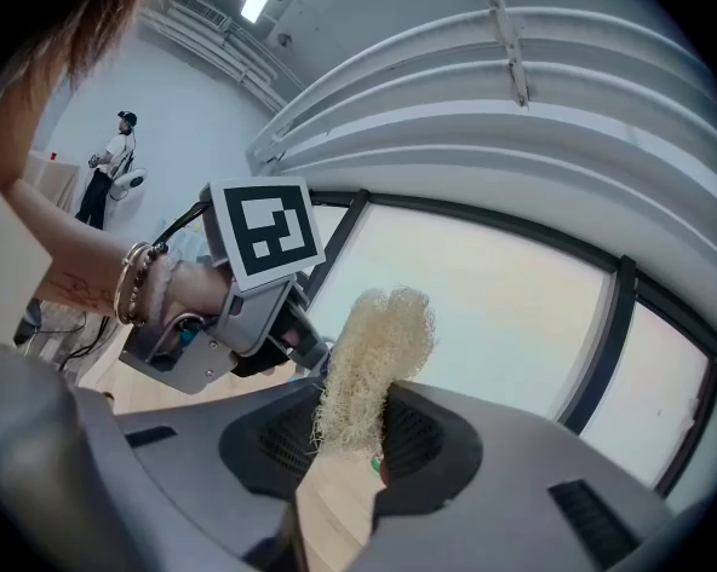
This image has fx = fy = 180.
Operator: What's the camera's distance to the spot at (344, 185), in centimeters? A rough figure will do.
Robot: That's 147 cm.
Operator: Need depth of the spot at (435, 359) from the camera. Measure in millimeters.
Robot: I'd say 796 mm.
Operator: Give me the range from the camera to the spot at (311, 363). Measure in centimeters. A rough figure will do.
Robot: About 15 cm.
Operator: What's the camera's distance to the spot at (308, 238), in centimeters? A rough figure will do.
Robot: Its depth is about 12 cm.
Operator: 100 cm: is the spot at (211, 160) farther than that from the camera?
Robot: yes
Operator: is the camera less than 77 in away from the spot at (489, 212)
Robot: yes
